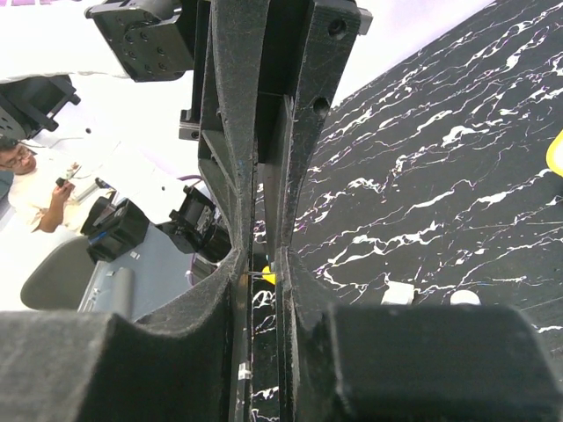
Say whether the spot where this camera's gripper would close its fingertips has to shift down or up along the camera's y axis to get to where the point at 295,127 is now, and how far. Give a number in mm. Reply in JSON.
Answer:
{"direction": "up", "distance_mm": 56}

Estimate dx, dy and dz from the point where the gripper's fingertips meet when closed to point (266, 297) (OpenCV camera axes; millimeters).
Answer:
(-14, 104, 354)

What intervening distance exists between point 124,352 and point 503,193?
1.420 ft

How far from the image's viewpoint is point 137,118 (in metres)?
0.762

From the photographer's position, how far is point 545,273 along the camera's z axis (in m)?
0.309

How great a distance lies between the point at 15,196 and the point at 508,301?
2404 mm

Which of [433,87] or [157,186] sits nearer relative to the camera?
[157,186]

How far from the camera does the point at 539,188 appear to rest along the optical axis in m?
0.357

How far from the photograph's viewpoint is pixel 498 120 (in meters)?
0.439

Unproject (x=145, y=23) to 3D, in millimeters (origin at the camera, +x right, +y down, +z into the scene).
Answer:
(-92, -129, 232)

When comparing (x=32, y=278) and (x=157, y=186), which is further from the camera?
(x=32, y=278)

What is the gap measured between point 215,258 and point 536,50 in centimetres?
56.3

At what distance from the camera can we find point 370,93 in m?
0.650

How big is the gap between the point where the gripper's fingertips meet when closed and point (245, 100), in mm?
66

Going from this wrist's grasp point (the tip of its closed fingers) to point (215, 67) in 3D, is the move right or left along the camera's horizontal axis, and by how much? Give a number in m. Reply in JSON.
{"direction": "left", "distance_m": 0.020}

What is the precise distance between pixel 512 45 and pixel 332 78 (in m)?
0.503

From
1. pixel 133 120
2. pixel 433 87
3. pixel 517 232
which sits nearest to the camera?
pixel 517 232

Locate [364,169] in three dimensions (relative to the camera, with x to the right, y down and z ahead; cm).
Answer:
(12.8, -7.0, 53.9)

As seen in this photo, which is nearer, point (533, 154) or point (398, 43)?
point (533, 154)

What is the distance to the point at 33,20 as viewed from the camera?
0.918ft

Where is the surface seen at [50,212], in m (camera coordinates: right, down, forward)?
(-1.348, -0.011, 1.995)

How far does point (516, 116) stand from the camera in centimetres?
42.5

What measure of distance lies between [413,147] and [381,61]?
271 millimetres

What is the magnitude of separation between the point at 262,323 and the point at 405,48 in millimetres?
569

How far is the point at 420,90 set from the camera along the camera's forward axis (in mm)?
567

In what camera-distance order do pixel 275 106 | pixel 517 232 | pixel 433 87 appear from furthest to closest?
1. pixel 433 87
2. pixel 517 232
3. pixel 275 106

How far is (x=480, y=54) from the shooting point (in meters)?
0.531
